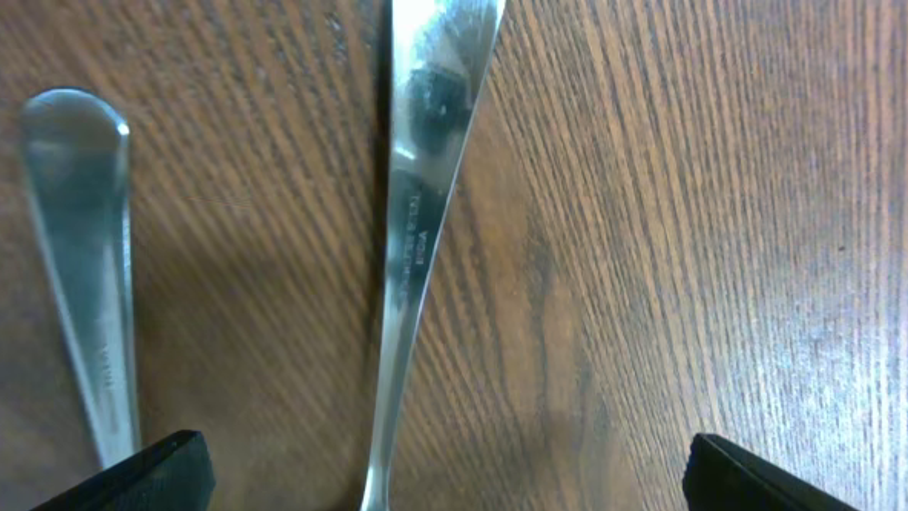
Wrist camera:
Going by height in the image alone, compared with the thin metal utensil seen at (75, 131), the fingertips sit lower.
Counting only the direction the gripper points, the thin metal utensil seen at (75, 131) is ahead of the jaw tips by 2 cm.
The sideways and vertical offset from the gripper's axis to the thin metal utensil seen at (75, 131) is 7 cm to the left and 6 cm up.
